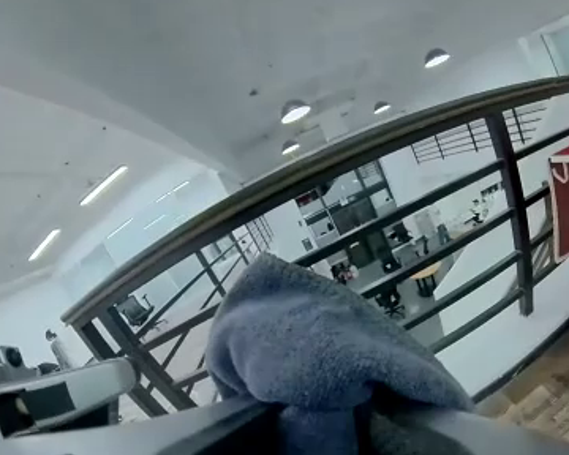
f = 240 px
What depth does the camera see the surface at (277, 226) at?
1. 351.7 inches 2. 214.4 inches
1. 351.7 inches
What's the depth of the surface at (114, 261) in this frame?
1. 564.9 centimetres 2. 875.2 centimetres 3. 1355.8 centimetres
1. 564.9 centimetres
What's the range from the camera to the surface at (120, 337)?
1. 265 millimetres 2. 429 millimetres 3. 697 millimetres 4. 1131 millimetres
3. 697 millimetres
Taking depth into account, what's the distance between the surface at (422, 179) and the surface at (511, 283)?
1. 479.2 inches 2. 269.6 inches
2. 269.6 inches
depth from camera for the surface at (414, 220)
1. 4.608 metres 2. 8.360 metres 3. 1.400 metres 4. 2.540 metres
2. 8.360 metres
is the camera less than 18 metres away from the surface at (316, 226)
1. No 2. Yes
2. Yes
